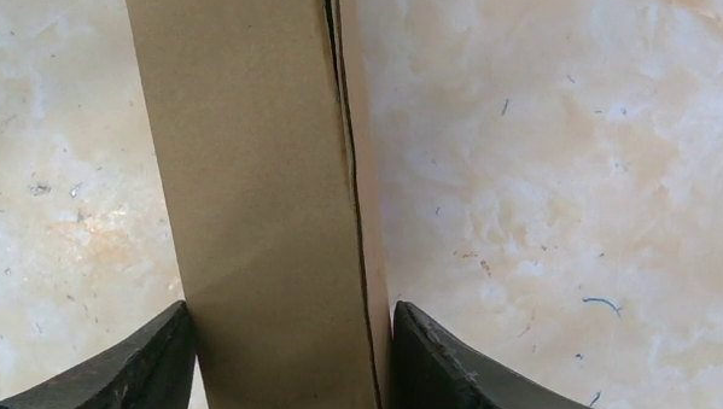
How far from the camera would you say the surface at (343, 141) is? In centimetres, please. approx. 12.1 centimetres
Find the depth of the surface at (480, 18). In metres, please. approx. 0.238 metres
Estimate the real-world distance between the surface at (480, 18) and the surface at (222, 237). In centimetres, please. approx. 16.7 centimetres
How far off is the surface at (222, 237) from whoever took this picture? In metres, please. approx. 0.126 metres
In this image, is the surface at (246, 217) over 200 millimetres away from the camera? no
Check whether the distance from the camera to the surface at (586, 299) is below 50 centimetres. yes
